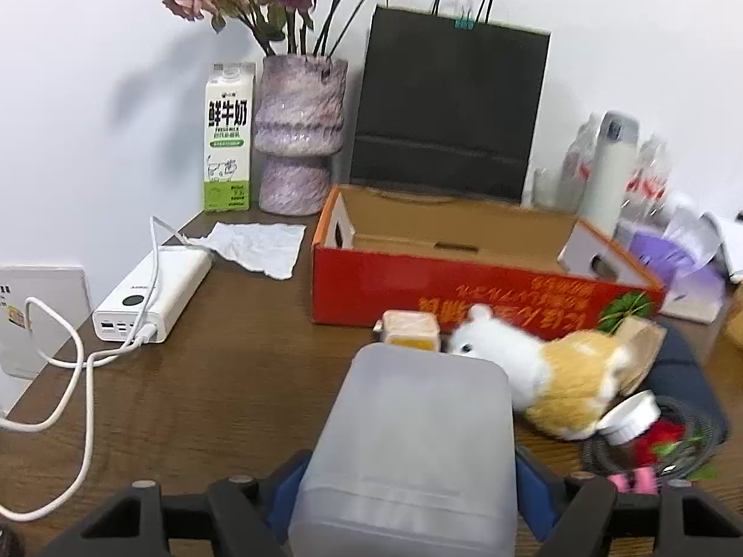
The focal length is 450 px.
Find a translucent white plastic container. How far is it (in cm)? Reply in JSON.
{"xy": [412, 449], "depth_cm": 12.5}
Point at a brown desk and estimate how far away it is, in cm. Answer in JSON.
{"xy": [227, 377], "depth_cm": 30.2}
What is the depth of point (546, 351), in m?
0.28
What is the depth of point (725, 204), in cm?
74.3
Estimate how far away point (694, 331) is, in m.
0.48
